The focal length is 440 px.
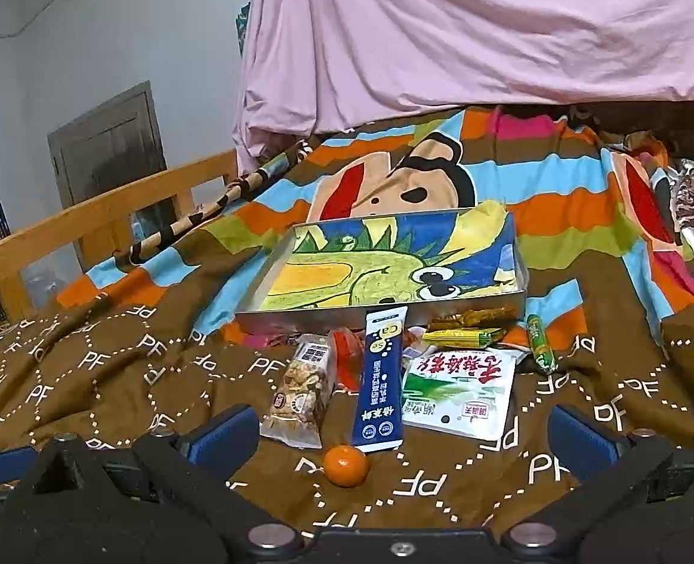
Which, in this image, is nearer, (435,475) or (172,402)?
(435,475)

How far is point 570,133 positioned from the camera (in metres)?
0.71

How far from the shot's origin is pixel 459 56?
833mm

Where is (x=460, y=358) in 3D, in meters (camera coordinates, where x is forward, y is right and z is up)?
(0.370, 0.096, -0.065)

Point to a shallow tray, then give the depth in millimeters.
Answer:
[358, 271], 633 millimeters

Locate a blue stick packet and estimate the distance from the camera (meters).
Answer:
(382,381), 0.383 meters

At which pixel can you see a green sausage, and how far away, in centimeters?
(542, 345), 36.6 centimeters

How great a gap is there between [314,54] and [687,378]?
1.11 metres

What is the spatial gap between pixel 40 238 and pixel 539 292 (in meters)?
0.74

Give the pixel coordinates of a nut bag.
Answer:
(303,393)

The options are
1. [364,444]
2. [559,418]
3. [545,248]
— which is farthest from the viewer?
[545,248]

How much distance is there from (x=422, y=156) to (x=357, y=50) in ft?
1.42

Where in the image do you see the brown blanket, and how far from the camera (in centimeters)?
(100, 384), 42.0 centimeters

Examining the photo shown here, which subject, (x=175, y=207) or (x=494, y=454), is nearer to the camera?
(x=494, y=454)

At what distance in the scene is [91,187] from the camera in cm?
191.5

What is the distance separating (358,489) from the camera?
0.30 metres

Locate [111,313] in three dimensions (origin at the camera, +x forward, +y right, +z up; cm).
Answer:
(51.2, -30.2, -3.7)

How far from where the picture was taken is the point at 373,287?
0.59m

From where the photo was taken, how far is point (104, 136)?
1.75 metres

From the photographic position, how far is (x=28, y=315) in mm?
578

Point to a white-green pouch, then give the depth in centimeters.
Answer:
(461, 387), 35.1 centimeters

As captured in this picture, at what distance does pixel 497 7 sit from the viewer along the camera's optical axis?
2.418ft

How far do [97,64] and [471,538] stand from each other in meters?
2.19
